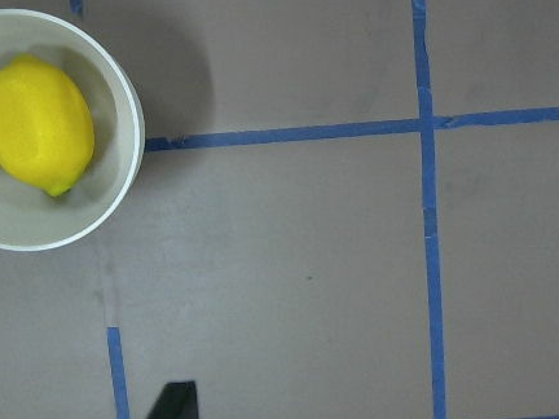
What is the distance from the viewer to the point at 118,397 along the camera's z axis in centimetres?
48.8

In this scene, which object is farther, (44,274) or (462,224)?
(44,274)

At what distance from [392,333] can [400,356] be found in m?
0.02

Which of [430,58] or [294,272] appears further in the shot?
[294,272]

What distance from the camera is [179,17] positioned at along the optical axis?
1.416 ft

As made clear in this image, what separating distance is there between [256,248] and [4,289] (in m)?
0.20

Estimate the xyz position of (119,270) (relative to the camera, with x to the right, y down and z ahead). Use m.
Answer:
(-0.120, 0.046, 0.470)

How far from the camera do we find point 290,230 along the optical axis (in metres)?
0.45

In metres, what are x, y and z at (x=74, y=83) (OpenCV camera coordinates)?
(-0.147, -0.091, 0.443)

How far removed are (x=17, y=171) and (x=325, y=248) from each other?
217 millimetres

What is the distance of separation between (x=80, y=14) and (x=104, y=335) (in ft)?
0.79

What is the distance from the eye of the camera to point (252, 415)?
0.48 m

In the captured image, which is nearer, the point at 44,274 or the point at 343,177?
the point at 343,177

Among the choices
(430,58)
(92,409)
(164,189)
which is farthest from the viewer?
(92,409)

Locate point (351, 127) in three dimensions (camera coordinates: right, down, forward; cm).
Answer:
(5.2, -6.0, 43.5)

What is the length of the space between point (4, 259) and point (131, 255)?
0.316 feet

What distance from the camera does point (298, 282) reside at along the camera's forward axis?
0.46 meters

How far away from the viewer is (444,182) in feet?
1.43

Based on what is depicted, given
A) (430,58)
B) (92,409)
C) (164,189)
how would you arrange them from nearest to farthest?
(430,58) → (164,189) → (92,409)

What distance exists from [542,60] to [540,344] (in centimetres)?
21.5

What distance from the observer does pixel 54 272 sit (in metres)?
0.47

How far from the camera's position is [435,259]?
448 millimetres

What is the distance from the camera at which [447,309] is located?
0.45 meters
